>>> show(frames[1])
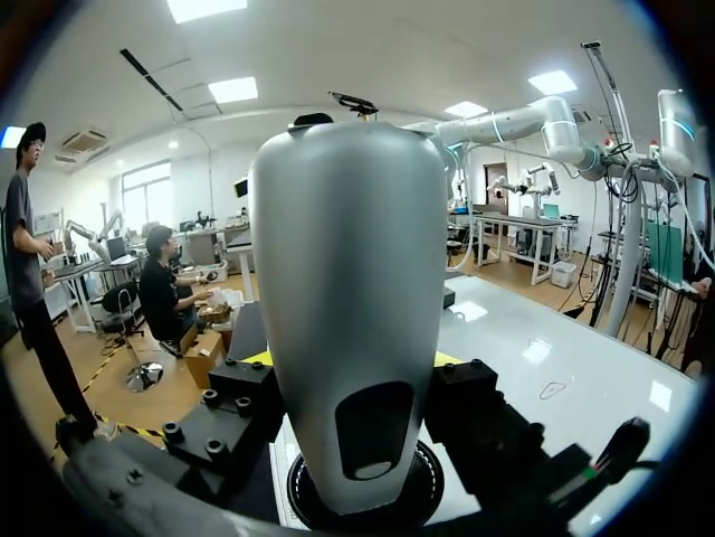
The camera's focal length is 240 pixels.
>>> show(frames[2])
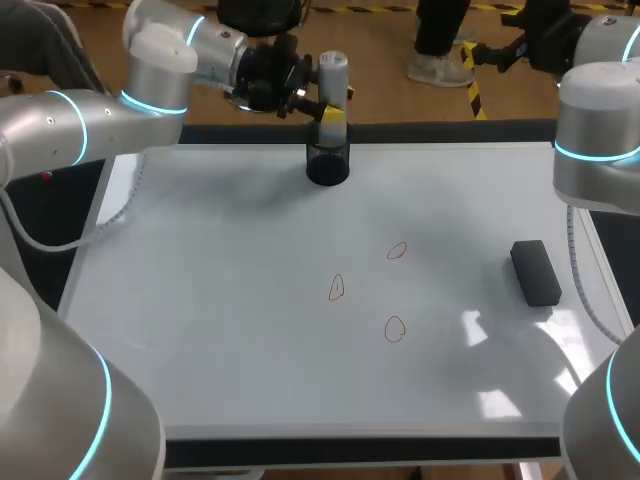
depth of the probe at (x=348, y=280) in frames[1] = 0.2 ft
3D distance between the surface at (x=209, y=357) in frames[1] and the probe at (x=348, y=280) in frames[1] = 4.6 ft
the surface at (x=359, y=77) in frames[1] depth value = 7.7 ft
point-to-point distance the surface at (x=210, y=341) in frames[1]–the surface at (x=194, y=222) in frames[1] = 11.1 ft
